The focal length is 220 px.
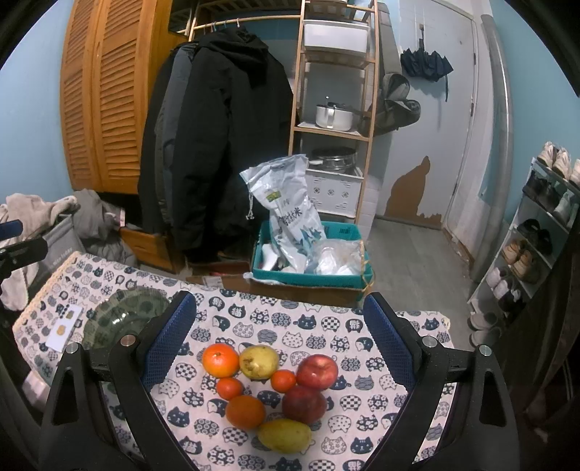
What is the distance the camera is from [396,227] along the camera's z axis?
158.4cm

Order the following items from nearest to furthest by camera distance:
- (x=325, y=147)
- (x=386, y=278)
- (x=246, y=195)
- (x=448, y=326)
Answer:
(x=448, y=326) → (x=246, y=195) → (x=325, y=147) → (x=386, y=278)

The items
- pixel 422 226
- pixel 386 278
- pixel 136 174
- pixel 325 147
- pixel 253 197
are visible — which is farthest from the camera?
pixel 422 226

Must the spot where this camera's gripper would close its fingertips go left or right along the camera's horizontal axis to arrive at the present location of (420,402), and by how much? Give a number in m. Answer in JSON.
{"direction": "right", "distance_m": 0.040}

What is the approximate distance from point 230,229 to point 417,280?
106.5 cm

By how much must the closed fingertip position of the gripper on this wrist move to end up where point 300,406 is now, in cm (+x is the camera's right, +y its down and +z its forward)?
(2.9, 22.1, 13.3)

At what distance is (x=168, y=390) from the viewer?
0.282 metres

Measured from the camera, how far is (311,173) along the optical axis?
777 millimetres

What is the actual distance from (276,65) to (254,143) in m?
0.461

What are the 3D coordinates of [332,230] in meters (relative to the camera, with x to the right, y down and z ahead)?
(0.196, -0.013, 0.822)

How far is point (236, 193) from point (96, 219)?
682mm

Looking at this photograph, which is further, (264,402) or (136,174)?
(136,174)

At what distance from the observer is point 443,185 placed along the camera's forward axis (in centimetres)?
141.3

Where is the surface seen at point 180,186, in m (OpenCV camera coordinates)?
(-0.297, -0.144, 0.611)

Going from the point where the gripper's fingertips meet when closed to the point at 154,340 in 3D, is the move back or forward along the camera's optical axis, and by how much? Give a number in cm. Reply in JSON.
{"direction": "back", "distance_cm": 6.1}

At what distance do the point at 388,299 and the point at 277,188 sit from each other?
2.637ft

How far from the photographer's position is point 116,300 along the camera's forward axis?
0.445 meters

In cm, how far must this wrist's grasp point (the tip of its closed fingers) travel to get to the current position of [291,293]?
53.7

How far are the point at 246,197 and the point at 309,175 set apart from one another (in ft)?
0.813

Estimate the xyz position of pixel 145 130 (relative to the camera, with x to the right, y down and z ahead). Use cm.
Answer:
(-47.2, -36.5, 61.8)

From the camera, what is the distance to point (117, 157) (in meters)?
0.736

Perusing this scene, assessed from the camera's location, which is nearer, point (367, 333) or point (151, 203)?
point (367, 333)

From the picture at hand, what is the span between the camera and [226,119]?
1.966ft

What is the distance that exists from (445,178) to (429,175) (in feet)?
0.515

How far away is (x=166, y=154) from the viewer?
0.609 metres

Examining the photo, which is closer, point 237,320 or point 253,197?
point 237,320

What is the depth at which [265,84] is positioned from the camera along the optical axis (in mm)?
726
